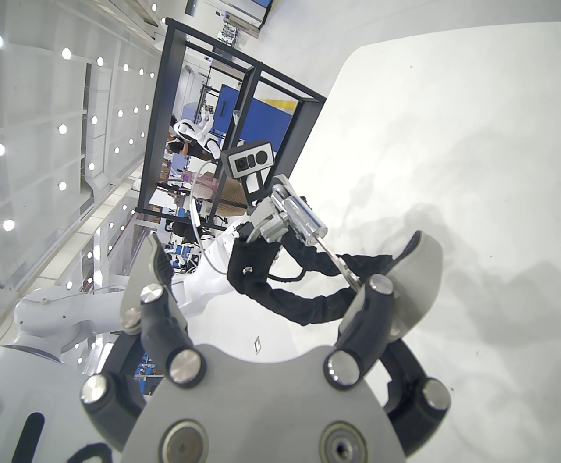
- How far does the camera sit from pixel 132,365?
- 7.1 centimeters
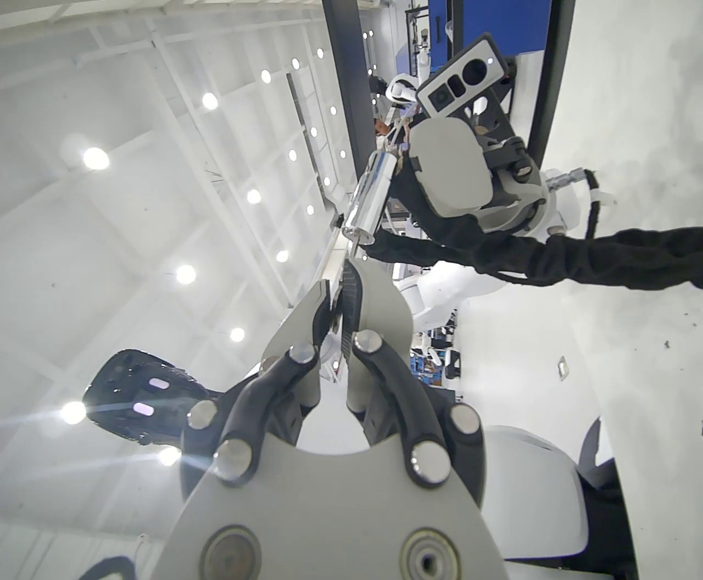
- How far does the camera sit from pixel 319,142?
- 521.9 centimeters
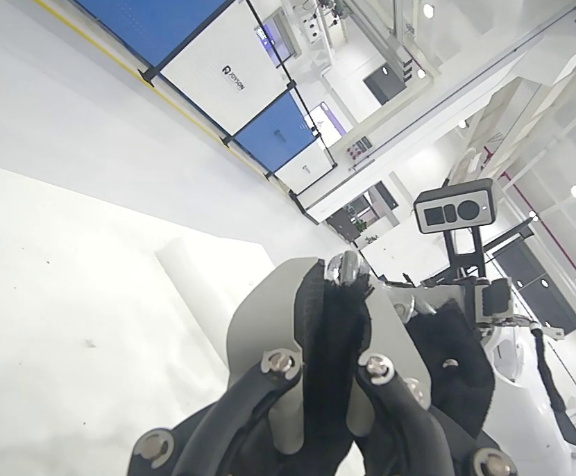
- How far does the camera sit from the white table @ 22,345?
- 22.1 centimeters
